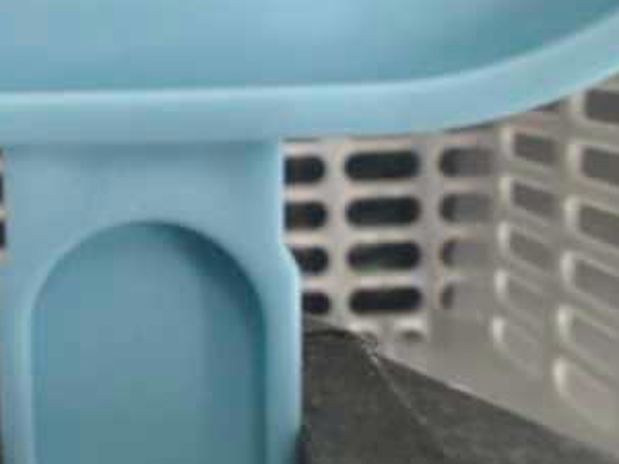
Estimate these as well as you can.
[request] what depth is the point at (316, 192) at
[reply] 39.4 cm
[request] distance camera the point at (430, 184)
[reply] 39.8 cm
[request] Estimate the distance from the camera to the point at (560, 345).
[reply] 35.7 cm
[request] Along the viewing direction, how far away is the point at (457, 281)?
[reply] 40.5 cm
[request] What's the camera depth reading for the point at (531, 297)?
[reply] 38.3 cm
